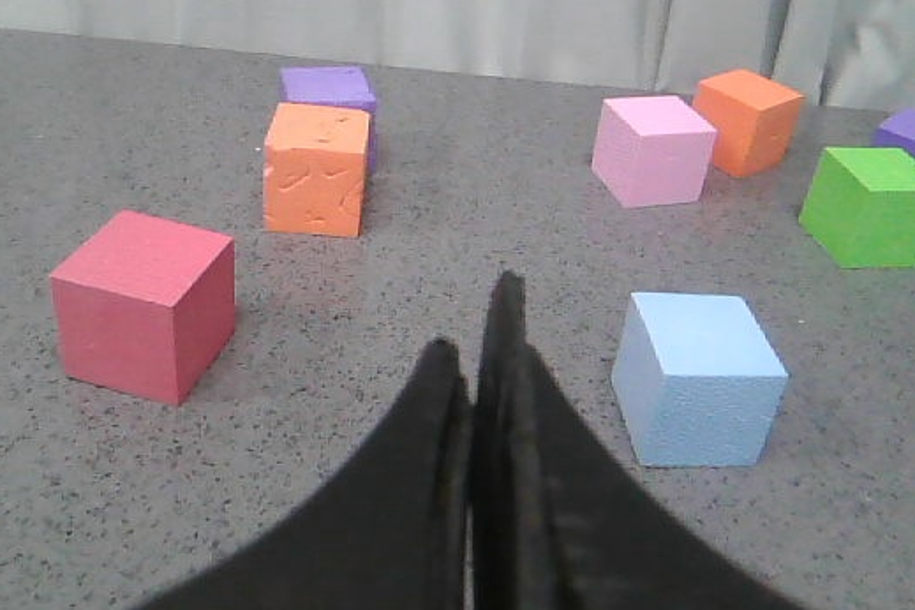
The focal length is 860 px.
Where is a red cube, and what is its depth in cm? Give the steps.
Pixel: (145, 291)
Edge pixels: (51, 280), (233, 329)
Size in the image = √((233 − 51)² + (329 − 280)²) = 188 px
True size ≈ 9.3 cm
Depth = focal length × true size / size in the image = 860 × 9.3 / 188 = 42.5 cm
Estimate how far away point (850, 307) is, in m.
0.552
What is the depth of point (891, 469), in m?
0.435
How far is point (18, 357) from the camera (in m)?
0.433
